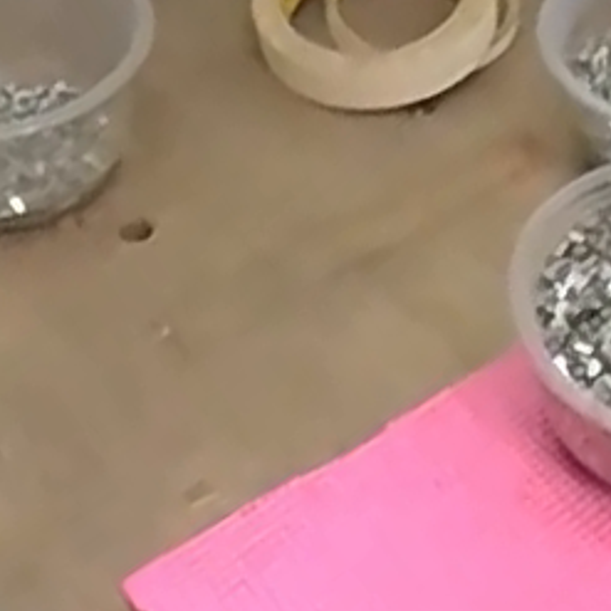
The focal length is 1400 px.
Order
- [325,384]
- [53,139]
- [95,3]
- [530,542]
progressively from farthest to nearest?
[95,3]
[53,139]
[325,384]
[530,542]

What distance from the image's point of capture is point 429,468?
445 mm

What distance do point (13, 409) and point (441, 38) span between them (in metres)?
0.221

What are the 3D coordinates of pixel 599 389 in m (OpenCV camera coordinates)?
(0.085, 0.024, 0.402)

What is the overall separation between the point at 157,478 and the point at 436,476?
0.298 feet

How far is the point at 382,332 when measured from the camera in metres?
0.500

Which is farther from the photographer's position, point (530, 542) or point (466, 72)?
point (466, 72)

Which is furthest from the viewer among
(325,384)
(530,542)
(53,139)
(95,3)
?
(95,3)

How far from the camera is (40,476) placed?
45.9 cm

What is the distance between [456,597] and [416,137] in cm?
21.5

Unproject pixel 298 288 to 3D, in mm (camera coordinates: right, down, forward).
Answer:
(-3, -6, 513)

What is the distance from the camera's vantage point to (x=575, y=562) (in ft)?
1.376

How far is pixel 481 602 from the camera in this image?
0.412 m

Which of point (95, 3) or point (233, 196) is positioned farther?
point (95, 3)

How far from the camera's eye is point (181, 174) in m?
0.550

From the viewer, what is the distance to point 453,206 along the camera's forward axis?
1.763ft

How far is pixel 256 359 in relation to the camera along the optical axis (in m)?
0.491

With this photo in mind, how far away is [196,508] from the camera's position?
1.481 ft

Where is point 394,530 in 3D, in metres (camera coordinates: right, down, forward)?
(0.027, 0.070, 0.430)

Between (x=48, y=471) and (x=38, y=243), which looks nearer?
(x=48, y=471)

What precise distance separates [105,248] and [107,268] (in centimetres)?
1.0

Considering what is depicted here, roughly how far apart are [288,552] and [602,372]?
110mm

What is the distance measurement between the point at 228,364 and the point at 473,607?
13.0 centimetres
